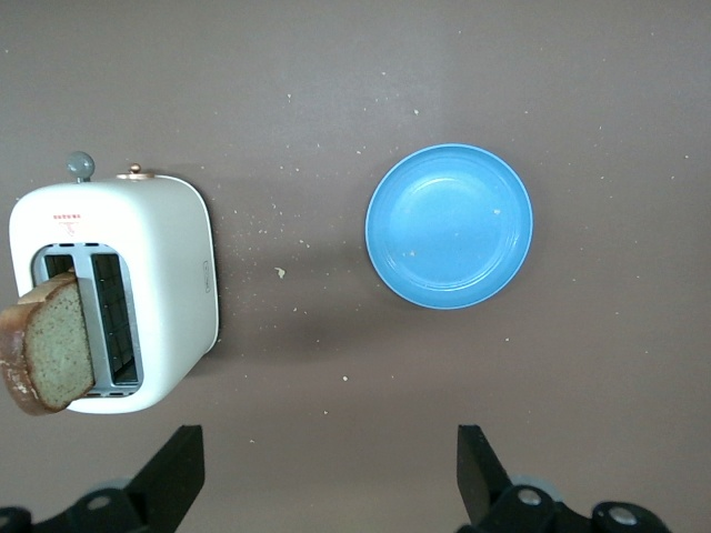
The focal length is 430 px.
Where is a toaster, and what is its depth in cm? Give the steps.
Pixel: (131, 233)
Edge pixels: (104, 181), (129, 411)
Apparent size = sqrt((129 - 104)^2 + (411 - 181)^2) = 231 px
Actual size: about 21.6 cm
Distance from the camera = focal length * actual size / apparent size = 430 * 21.6 / 231 = 40.2 cm
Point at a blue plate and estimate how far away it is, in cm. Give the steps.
Pixel: (450, 213)
Edge pixels: (366, 226), (531, 226)
Apparent size = 531 - 366 = 165 px
Actual size: about 19.7 cm
Distance from the camera = focal length * actual size / apparent size = 430 * 19.7 / 165 = 51.3 cm
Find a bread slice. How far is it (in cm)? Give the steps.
Pixel: (46, 355)
Edge pixels: (33, 290), (54, 412)
Apparent size = sqrt((54 - 33)^2 + (412 - 290)^2) = 124 px
Actual size: about 10.2 cm
Distance from the camera = focal length * actual size / apparent size = 430 * 10.2 / 124 = 35.4 cm
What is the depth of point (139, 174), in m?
0.466
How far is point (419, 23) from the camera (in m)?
0.481
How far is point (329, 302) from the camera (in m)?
0.557
